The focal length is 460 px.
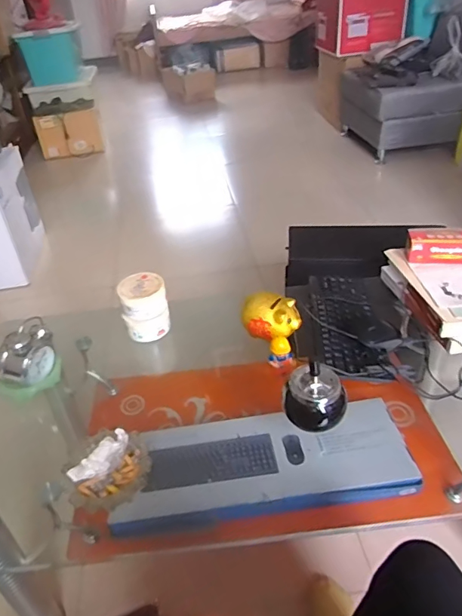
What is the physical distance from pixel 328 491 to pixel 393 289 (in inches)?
18.39

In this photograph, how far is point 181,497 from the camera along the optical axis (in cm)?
85.0

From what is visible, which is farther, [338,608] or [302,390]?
[338,608]

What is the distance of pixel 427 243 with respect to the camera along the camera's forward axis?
3.361 feet

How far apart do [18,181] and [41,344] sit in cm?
151.6

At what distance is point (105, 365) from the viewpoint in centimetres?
149.7

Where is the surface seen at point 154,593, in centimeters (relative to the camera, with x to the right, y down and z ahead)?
(-17.2, 63.3, 105.8)

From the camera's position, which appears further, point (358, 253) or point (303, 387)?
point (358, 253)

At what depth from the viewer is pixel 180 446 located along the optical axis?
0.90 meters

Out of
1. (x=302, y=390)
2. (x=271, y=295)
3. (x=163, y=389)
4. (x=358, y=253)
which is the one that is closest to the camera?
(x=302, y=390)

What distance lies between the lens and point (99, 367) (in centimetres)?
148.8

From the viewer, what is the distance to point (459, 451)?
1.22m

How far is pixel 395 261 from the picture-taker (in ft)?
3.48

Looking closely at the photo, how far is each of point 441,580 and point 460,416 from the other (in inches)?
26.11

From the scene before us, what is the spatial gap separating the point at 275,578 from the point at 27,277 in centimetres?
160.8

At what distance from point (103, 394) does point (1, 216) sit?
1137 millimetres

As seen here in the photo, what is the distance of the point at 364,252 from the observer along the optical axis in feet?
4.08

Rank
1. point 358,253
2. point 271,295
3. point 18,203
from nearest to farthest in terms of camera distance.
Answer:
1. point 271,295
2. point 358,253
3. point 18,203

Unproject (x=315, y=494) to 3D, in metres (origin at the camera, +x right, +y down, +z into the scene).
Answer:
(0.154, 0.338, 0.873)

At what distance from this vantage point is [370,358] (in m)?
0.89

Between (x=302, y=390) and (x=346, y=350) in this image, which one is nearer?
(x=302, y=390)

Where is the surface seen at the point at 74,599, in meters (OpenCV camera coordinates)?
(-0.357, 0.660, 1.071)

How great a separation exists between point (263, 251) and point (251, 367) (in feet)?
3.74
